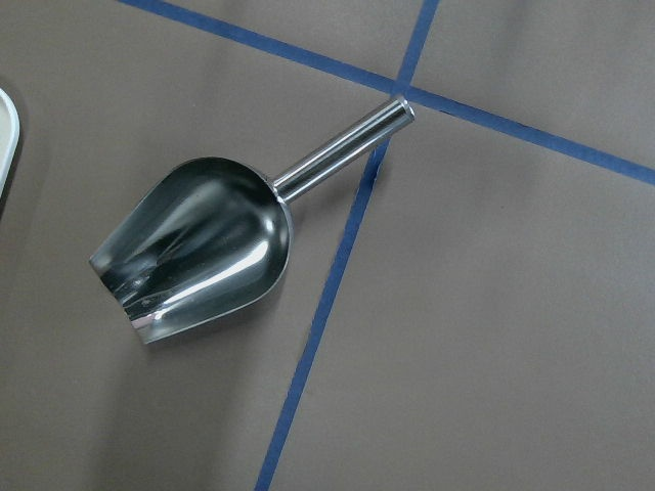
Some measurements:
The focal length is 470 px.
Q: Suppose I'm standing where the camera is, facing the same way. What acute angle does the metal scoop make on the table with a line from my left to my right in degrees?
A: 36
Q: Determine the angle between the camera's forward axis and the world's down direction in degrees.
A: 4
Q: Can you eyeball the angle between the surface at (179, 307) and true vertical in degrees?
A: 82
